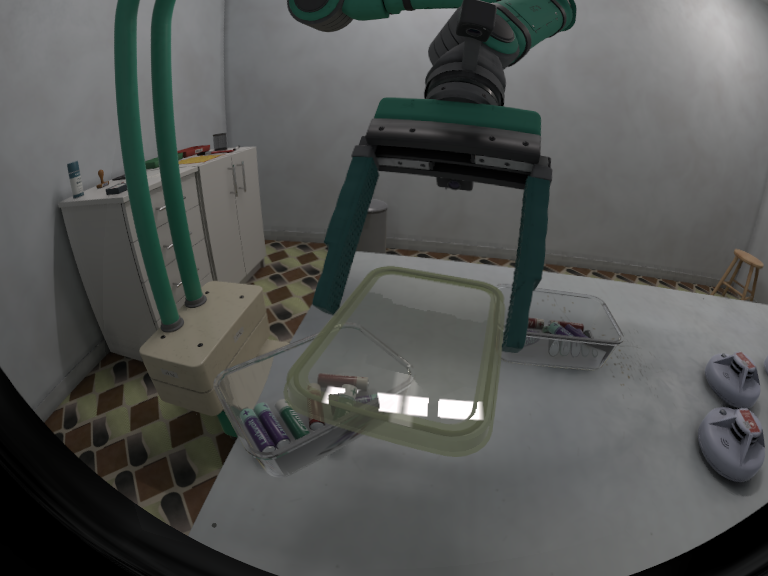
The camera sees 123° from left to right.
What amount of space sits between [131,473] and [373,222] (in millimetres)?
1845

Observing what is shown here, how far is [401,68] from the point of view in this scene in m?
1.941

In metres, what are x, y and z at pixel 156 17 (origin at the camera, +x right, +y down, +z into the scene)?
(-0.603, -0.717, 0.618)

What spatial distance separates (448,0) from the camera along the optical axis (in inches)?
19.32

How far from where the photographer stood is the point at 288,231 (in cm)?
259.6

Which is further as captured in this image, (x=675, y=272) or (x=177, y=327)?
(x=675, y=272)

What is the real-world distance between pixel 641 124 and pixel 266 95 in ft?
8.470

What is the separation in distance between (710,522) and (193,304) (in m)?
1.279

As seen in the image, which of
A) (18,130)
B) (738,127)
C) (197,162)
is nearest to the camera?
(18,130)

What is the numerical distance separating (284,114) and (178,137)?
742 millimetres

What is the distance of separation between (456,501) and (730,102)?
10.656ft

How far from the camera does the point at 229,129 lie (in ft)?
7.434

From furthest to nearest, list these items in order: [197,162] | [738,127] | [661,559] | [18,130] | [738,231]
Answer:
[738,231]
[738,127]
[197,162]
[18,130]
[661,559]

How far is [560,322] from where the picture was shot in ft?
1.398

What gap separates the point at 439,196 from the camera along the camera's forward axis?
91.45 inches

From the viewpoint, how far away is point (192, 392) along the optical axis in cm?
87.2

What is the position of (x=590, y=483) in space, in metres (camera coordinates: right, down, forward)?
(0.178, 0.169, 0.241)

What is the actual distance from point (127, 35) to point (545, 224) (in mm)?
958

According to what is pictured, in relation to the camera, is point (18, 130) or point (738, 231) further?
point (738, 231)

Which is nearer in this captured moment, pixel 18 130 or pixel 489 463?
pixel 489 463

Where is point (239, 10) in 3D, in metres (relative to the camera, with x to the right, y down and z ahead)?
(-1.001, -1.922, 1.813)

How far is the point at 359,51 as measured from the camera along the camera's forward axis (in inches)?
75.40

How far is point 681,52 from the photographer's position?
1471 millimetres
